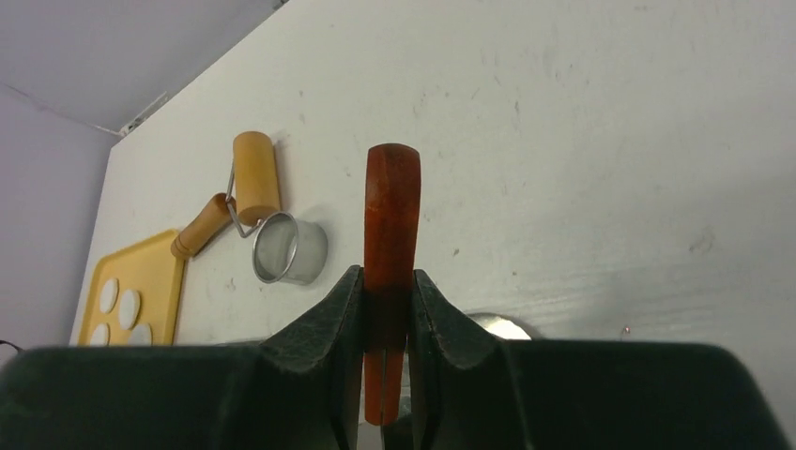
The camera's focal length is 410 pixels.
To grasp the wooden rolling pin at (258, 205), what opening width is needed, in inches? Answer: 1.7 in
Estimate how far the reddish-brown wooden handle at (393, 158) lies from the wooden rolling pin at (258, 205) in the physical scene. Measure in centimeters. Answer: 30.3 cm
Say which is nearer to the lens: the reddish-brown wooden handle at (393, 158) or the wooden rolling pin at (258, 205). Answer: the reddish-brown wooden handle
